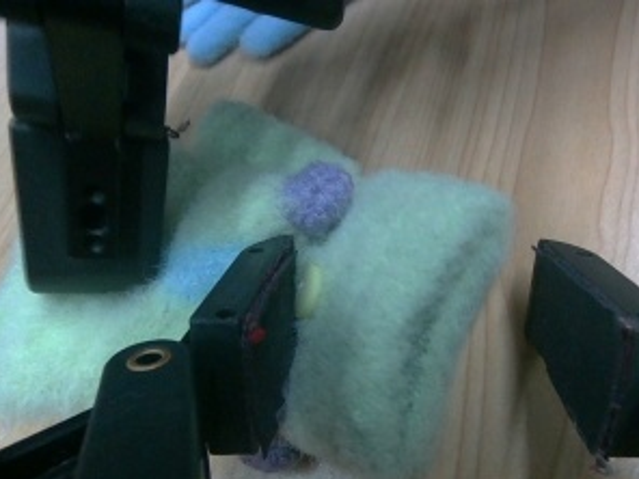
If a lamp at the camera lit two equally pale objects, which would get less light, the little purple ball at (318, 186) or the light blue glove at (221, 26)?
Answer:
the light blue glove
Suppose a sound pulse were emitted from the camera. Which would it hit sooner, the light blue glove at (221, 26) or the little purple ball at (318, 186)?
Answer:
the little purple ball
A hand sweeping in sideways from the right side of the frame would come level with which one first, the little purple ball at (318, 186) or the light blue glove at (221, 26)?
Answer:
the little purple ball
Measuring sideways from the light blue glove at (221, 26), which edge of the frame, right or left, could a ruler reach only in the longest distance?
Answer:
right
